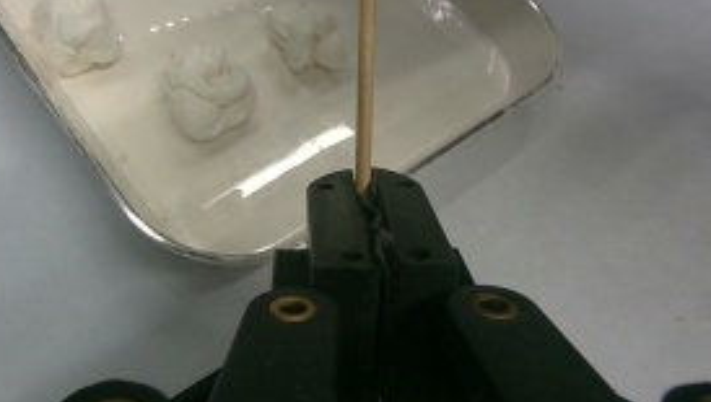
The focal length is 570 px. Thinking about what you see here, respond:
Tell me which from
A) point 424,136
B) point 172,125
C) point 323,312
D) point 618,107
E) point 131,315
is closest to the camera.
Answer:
point 323,312

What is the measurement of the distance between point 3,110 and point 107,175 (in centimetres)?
4.8

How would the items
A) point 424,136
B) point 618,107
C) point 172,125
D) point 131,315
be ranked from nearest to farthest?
1. point 131,315
2. point 172,125
3. point 424,136
4. point 618,107

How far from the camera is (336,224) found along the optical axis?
0.085 meters

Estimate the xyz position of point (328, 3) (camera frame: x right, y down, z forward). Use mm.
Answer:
(-10, -69, 197)

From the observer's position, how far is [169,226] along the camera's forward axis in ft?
0.464

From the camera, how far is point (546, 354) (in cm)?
6.3

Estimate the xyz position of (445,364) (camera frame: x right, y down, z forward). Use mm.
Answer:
(11, 20, 71)

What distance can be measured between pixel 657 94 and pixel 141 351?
19.9cm

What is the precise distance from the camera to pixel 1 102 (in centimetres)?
14.9

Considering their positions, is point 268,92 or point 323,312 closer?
point 323,312

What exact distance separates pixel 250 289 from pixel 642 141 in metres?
0.146

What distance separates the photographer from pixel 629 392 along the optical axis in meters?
0.153

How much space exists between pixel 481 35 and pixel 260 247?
0.384ft

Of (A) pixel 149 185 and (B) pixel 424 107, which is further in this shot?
(B) pixel 424 107

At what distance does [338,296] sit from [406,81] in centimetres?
12.5

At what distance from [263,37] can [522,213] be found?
9.9 centimetres

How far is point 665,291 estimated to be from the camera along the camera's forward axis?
173 mm

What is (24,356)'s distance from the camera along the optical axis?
11.9 centimetres

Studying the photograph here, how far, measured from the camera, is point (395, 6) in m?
0.205

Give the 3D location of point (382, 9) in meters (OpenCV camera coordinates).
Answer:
(0.009, -0.069, 0.203)

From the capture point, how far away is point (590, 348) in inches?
6.17

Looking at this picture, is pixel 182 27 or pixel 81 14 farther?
pixel 182 27
